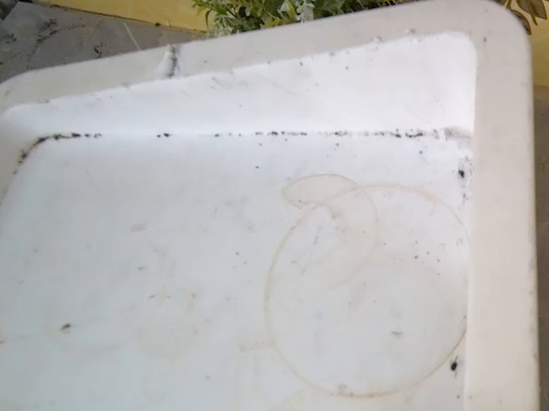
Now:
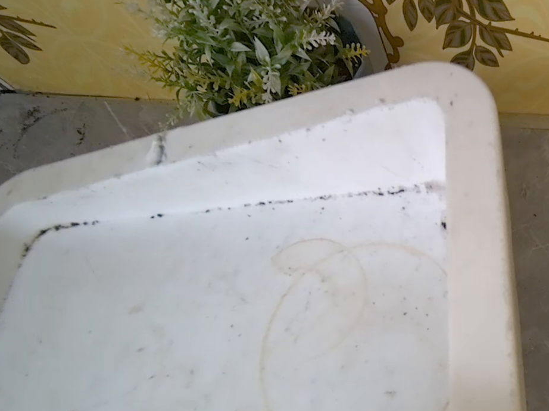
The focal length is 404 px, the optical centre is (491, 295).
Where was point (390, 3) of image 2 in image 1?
out of view
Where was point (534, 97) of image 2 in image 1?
out of view
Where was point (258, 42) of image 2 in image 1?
out of view
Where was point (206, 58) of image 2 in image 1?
out of view
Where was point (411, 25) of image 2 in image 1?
out of view
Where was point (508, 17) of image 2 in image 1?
out of view
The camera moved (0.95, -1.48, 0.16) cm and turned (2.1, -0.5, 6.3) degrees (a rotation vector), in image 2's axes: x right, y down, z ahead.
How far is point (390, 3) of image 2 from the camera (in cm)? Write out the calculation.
Same point in image 1: out of view, so can't triangulate
Estimated depth ≈ 38.1 cm
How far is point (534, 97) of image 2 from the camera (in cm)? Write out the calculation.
Same point in image 1: out of view, so can't triangulate
Estimated depth ≈ 45.2 cm
